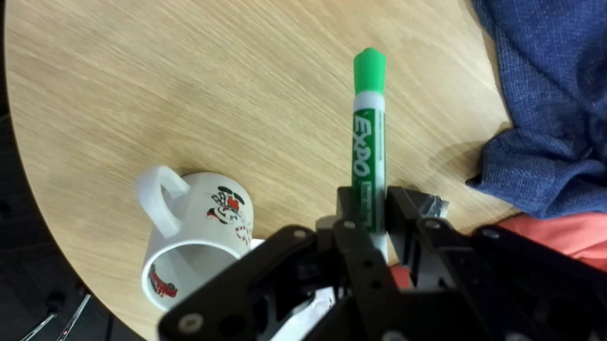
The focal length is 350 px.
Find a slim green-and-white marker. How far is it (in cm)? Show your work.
Pixel: (370, 60)
Endpoints: (352, 154), (384, 154)
Size in pixels = 384 − 352 = 32 px
True size ≈ 1.5 cm
Depth = focal length × true size ÷ size in pixels = 350 × 1.5 ÷ 32 = 16.4 cm
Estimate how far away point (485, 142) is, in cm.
38.6
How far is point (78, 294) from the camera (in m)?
1.35
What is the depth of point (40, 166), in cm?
32.3
